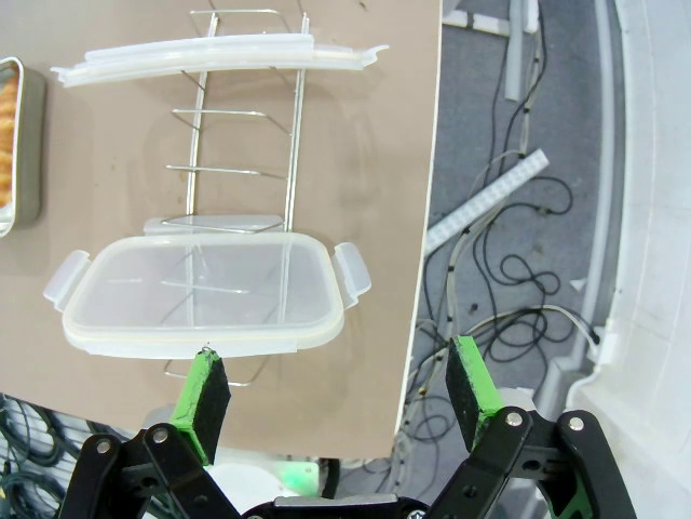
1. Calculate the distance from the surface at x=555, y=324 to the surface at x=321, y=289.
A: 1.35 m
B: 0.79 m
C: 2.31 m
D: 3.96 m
A: 1.35 m
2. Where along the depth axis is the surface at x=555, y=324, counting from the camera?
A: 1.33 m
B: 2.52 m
A: 1.33 m
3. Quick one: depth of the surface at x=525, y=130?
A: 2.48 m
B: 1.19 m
B: 1.19 m
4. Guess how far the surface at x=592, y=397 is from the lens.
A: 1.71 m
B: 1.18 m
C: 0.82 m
B: 1.18 m
